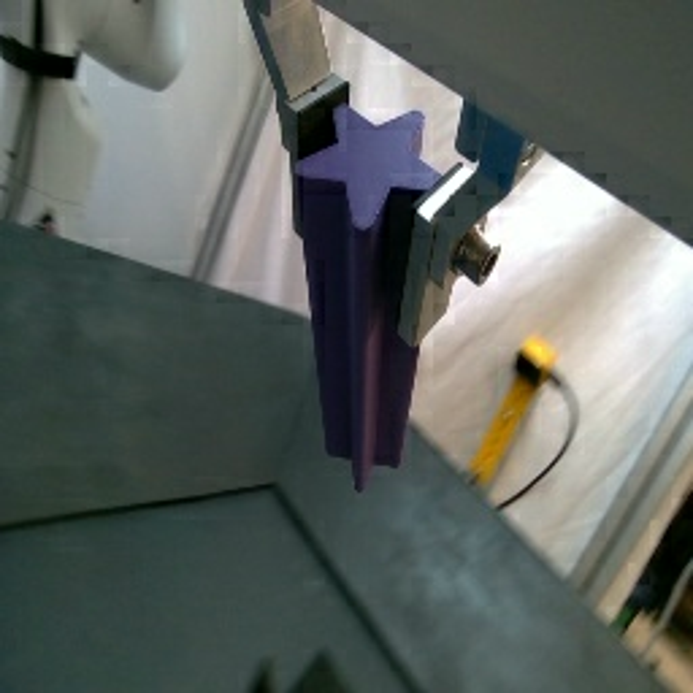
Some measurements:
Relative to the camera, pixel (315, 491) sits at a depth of 24 inches.
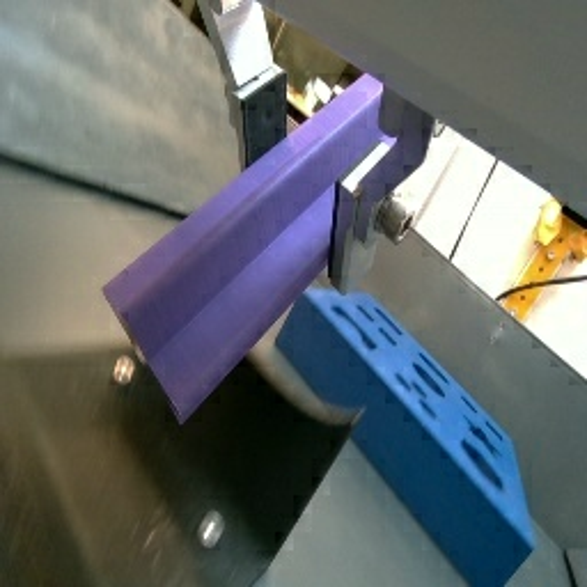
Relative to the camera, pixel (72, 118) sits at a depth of 12 inches.
